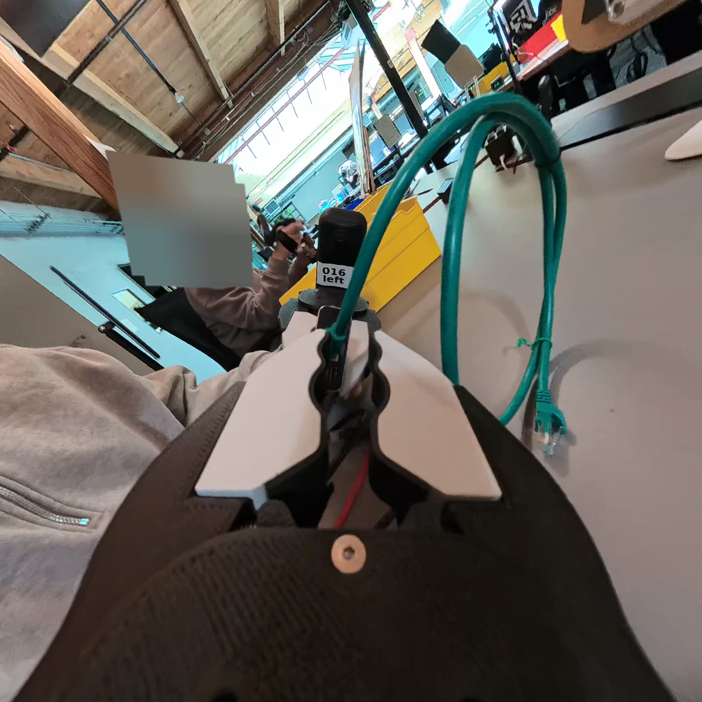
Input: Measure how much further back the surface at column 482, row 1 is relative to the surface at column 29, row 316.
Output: 122 centimeters
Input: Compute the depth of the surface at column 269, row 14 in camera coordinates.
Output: 439 centimeters
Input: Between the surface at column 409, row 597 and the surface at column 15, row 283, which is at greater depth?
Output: the surface at column 15, row 283
